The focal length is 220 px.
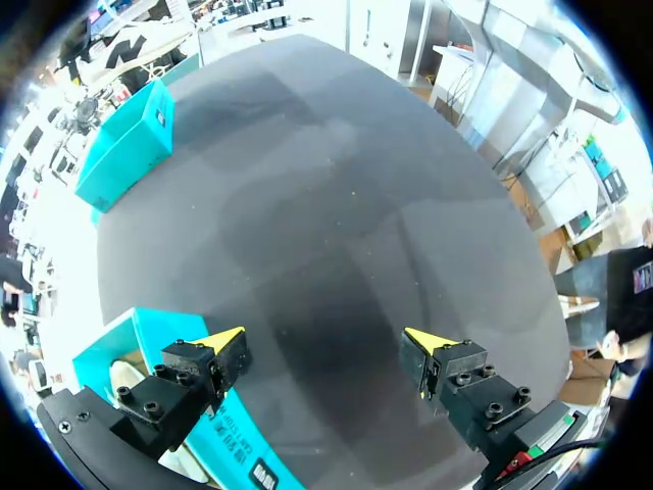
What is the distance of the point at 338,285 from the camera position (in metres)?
0.298

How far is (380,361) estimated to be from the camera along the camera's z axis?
0.264m

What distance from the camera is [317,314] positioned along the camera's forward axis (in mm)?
287

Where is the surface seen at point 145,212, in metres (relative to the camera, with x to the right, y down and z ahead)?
(-0.403, -0.083, 0.355)

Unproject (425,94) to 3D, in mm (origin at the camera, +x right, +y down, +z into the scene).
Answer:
(940, -1446, 1464)

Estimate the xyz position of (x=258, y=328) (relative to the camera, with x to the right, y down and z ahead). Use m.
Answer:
(-0.094, 0.112, 0.283)

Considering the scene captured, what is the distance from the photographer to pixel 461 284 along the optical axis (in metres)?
0.290

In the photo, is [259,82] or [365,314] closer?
[365,314]

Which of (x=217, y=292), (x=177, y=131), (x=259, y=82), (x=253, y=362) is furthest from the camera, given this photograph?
(x=259, y=82)

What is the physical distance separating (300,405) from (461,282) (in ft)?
1.005

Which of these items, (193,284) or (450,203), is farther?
(450,203)

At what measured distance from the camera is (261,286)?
0.301 meters

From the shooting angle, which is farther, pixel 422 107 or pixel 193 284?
pixel 422 107

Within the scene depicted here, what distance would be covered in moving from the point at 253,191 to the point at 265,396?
0.331m

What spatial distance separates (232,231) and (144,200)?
0.289m

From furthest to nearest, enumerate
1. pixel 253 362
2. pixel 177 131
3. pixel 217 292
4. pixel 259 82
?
pixel 259 82 → pixel 177 131 → pixel 217 292 → pixel 253 362

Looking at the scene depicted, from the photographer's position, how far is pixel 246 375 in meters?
0.261

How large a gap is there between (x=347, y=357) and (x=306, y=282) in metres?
0.121

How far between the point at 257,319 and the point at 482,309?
1.158 ft

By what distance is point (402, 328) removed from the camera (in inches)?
10.88

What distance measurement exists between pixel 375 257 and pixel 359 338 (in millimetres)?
117

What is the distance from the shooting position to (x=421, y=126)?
394 millimetres

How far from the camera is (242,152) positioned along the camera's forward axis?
0.383m
